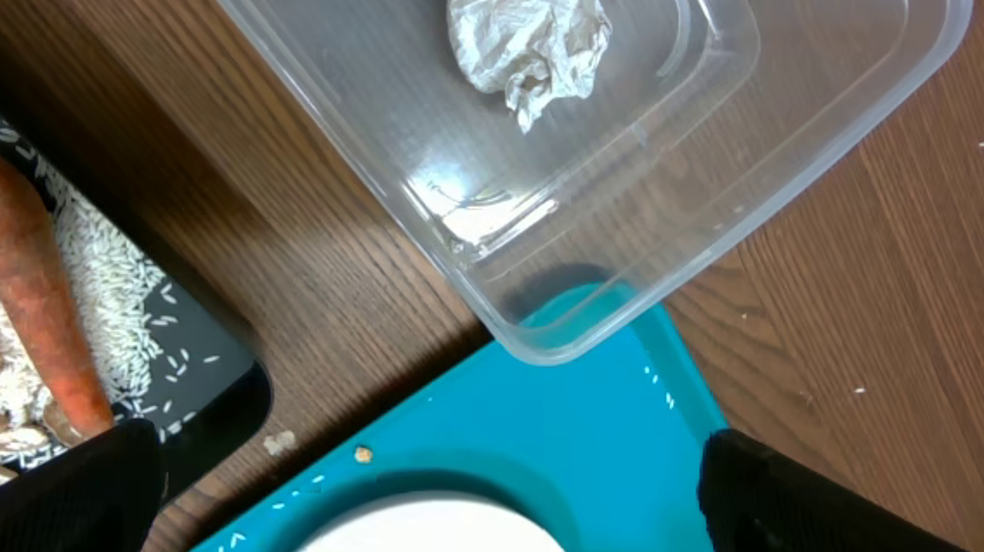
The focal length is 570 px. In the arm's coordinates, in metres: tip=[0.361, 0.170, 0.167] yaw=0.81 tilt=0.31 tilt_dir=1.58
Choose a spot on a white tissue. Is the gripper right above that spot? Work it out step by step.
White tissue: pixel (530, 26)
Spot straight below the gripper: (348, 237)
Offset right in the picture ≈ 0.067 m
Offset up in the picture ≈ 0.087 m
Picture right, in the arm's axes = (cos(yaw), sin(yaw)) = (cos(0.81), sin(0.81)) = (0.689, 0.724)
Picture up, in the arm's axes = (-sin(yaw), cos(yaw)) = (-0.724, 0.689)
Move = offset right * picture right + offset up * picture up = 0.067 * (0.689, 0.724) + 0.087 * (-0.724, 0.689) = (-0.017, 0.108) m
Goal = tip + move = (0.361, 0.170) + (-0.017, 0.108) = (0.344, 0.278) m
Length of the move = sqrt((-0.017)^2 + 0.108^2) = 0.109 m
Lined up (within 0.02 m)? 0.109 >= 0.02, so no
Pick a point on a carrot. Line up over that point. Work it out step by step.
Carrot: pixel (2, 217)
Spot straight below the gripper: (348, 237)
Offset right in the picture ≈ -0.125 m
Offset up in the picture ≈ 0.019 m
Picture right, in the arm's axes = (cos(yaw), sin(yaw)) = (cos(0.81), sin(0.81)) = (0.689, 0.724)
Picture up, in the arm's axes = (-sin(yaw), cos(yaw)) = (-0.724, 0.689)
Move = offset right * picture right + offset up * picture up = -0.125 * (0.689, 0.724) + 0.019 * (-0.724, 0.689) = (-0.100, -0.077) m
Goal = tip + move = (0.361, 0.170) + (-0.100, -0.077) = (0.261, 0.093) m
Length of the move = sqrt((-0.100)^2 + (-0.077)^2) = 0.126 m
Lined up before moving (within 0.02 m)? 0.126 >= 0.02, so no
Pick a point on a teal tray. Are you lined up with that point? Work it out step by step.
Teal tray: pixel (564, 440)
Spot straight below the gripper: (348, 237)
Offset right in the picture ≈ 0.114 m
Offset up in the picture ≈ -0.119 m
Picture right, in the arm's axes = (cos(yaw), sin(yaw)) = (cos(0.81), sin(0.81)) = (0.689, 0.724)
Picture up, in the arm's axes = (-sin(yaw), cos(yaw)) = (-0.724, 0.689)
Move = offset right * picture right + offset up * picture up = 0.114 * (0.689, 0.724) + (-0.119) * (-0.724, 0.689) = (0.165, 0.001) m
Goal = tip + move = (0.361, 0.170) + (0.165, 0.001) = (0.526, 0.171) m
Length of the move = sqrt(0.165^2 + 0.001^2) = 0.165 m
Lined up (within 0.02 m)? 0.165 >= 0.02, so no
